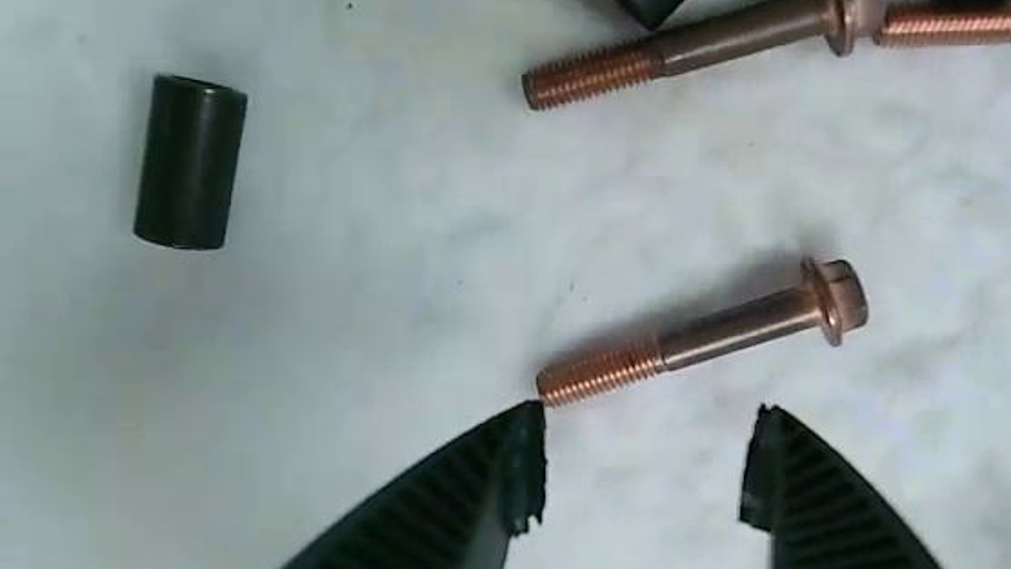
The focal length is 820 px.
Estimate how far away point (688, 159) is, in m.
0.178
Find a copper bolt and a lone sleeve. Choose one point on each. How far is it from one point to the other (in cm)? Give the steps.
Copper bolt: at (700, 333), depth ≈ 17.8 cm
Lone sleeve: at (191, 159), depth ≈ 16.4 cm
Gap in the image plane ≈ 10.9 cm
Depth gap = 17.8 - 16.4 = 1.4 cm
Distance = √(gap in the image plane² + depth gap²) = √(10.9² + 1.4²) = 11.0 cm
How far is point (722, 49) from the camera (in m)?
0.164
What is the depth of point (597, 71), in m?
0.166
